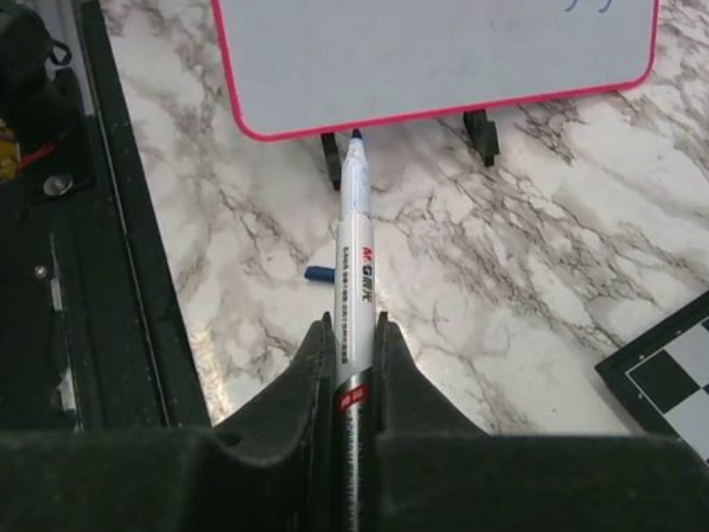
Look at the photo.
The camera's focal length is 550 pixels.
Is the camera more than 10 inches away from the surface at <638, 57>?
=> Yep
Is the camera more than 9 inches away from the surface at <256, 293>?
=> Yep
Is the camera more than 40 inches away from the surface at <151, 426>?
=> Nope
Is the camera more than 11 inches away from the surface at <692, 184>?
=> Yep
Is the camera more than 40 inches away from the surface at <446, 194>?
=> Nope
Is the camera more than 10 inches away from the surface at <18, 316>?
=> Yep
